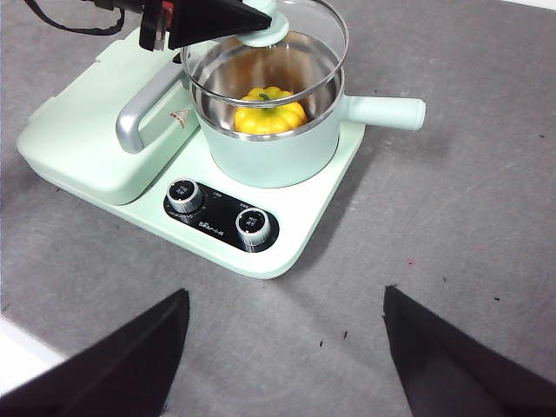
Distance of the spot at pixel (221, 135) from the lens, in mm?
About 375 mm

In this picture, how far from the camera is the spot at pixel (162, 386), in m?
About 0.102 m

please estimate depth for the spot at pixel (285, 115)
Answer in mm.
About 415 mm

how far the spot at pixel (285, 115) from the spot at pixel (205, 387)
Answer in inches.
About 11.2 in

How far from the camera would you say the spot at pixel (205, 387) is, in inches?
About 14.8 in

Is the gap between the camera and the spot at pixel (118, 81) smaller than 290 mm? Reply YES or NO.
NO

